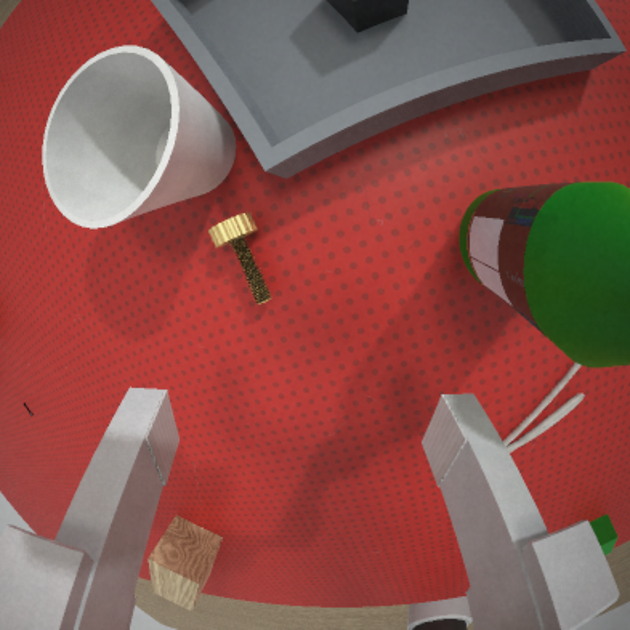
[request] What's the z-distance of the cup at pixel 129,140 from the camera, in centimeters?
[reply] From where the picture was taken, the cup at pixel 129,140 is about 13.8 cm away.
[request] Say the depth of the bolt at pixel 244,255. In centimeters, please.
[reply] The bolt at pixel 244,255 has a depth from the camera of 16.2 cm.
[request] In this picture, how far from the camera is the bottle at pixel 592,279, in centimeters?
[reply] The distance from the camera to the bottle at pixel 592,279 is 5.7 cm.
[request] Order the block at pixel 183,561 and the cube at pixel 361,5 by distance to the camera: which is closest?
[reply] Of the two, the block at pixel 183,561 and the cube at pixel 361,5, the one nearest the camera is the cube.
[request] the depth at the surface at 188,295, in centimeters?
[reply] The z-distance from the camera to the surface at 188,295 is 19.1 cm.
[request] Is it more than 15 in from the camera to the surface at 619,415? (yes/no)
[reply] no
